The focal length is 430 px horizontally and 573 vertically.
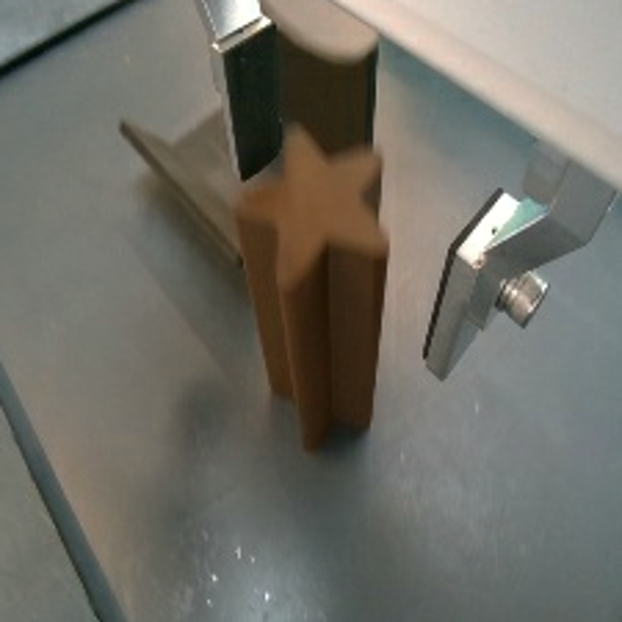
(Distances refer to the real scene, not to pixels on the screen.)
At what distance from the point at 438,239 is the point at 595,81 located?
0.20m

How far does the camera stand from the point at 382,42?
14.22 inches

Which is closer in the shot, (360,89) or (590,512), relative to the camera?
(590,512)

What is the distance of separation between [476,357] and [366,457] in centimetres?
7.3

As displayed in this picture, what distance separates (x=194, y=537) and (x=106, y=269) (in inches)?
5.60

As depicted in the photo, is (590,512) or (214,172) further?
(214,172)

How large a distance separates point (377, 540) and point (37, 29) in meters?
0.41

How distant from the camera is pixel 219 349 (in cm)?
23.8

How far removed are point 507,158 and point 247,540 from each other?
0.803ft

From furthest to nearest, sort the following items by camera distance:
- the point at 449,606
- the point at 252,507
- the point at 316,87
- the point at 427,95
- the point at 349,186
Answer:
the point at 427,95, the point at 316,87, the point at 252,507, the point at 449,606, the point at 349,186

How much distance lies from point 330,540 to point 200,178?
0.19 m

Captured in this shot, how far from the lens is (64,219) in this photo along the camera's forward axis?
29.0 centimetres

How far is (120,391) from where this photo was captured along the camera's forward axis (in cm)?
23.1

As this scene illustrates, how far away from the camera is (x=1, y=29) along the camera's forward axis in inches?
14.44

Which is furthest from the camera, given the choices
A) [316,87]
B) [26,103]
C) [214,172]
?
[26,103]

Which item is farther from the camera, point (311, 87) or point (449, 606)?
point (311, 87)

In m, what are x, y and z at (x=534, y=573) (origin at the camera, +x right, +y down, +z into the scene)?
(0.096, 0.085, 0.179)

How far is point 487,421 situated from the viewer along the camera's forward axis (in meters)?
0.21

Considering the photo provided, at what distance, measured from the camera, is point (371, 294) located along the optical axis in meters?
0.14

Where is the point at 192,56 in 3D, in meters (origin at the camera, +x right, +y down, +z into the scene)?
(-0.100, -0.161, 0.367)

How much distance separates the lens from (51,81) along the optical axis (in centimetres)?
36.3

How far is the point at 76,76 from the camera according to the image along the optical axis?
36.4 centimetres

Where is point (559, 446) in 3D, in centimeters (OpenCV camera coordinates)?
(12.0, 4.9, 20.3)
